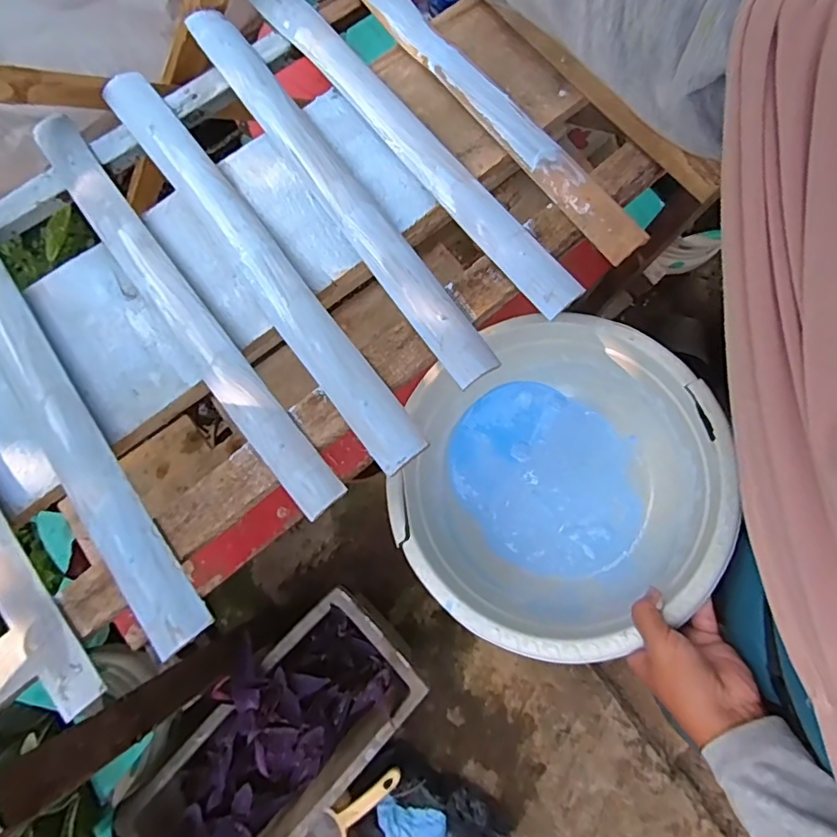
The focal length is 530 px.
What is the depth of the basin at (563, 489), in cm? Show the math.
Opposite edges: (386, 489), (739, 489)
Actual span ≈ 35.3 cm
Span in pixels = 739 − 386 = 353 px
Depth = focal length × actual span / span in pixels = 530 × 35.3 / 353 = 53.0 cm
